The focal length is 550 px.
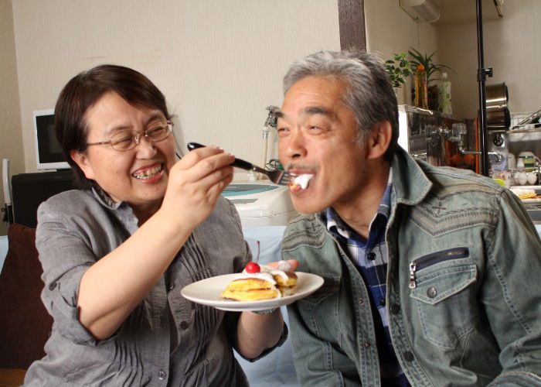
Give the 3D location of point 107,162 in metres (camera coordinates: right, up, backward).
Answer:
(-0.37, 0.07, -1.25)

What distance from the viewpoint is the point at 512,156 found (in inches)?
195

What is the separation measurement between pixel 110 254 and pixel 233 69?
2869 mm

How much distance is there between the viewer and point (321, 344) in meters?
1.34

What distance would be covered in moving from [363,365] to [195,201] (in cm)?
55

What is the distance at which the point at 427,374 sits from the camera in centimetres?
116

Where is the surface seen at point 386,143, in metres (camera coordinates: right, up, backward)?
(0.27, 0.11, -1.26)

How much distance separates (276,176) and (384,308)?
0.40m

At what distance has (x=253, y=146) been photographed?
12.3 feet

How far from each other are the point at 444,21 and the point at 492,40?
21.4 inches

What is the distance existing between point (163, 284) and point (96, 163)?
1.06ft

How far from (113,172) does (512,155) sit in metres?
4.48

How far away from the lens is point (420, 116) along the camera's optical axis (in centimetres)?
325

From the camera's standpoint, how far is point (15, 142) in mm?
4387

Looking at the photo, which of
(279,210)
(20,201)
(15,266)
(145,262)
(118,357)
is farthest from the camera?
(20,201)

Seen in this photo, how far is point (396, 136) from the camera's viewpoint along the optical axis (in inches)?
51.1

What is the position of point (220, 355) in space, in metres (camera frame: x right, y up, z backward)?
(-0.13, -0.41, -1.38)

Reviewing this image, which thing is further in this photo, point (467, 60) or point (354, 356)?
point (467, 60)

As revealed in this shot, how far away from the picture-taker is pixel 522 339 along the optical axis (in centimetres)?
109

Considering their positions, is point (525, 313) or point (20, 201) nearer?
point (525, 313)

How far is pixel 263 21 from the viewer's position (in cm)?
364

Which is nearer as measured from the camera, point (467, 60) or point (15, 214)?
point (15, 214)

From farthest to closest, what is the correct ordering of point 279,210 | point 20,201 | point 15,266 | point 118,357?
point 20,201 → point 279,210 → point 15,266 → point 118,357
